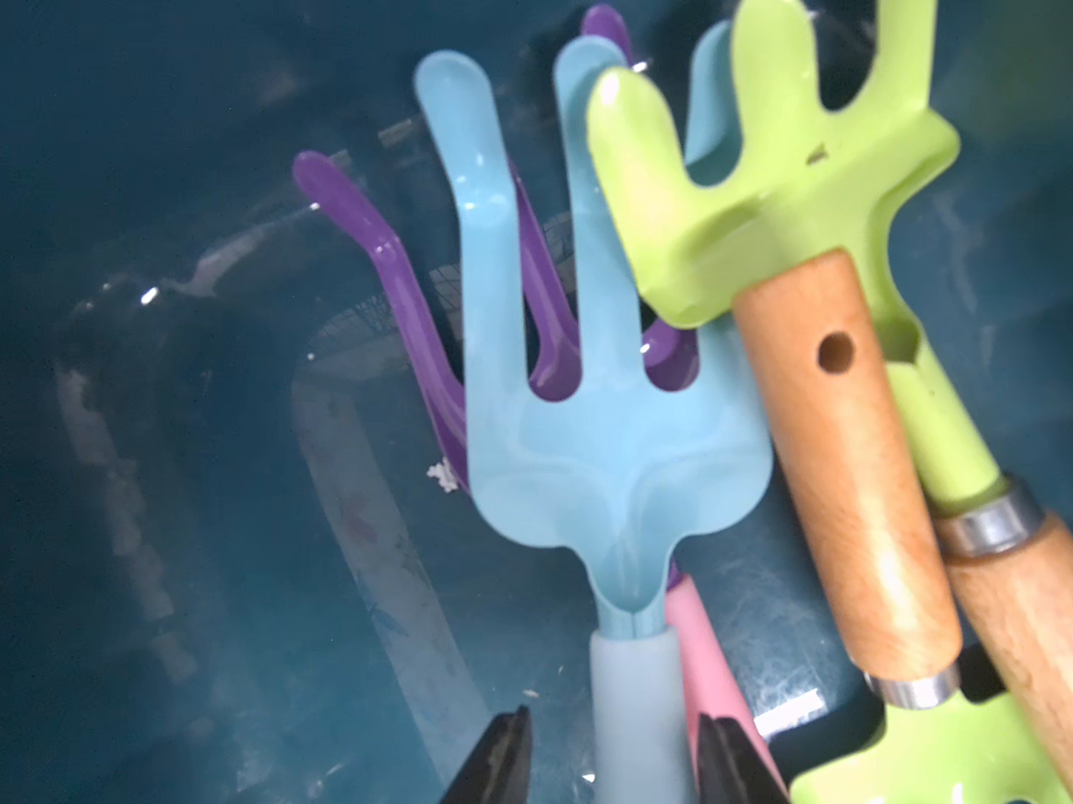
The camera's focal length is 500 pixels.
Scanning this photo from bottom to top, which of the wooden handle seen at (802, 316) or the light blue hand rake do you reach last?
the wooden handle

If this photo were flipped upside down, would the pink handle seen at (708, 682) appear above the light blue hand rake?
yes

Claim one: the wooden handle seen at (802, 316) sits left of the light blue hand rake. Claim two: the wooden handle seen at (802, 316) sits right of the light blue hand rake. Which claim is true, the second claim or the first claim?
the second claim

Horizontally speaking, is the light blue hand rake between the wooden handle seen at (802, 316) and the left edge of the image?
yes

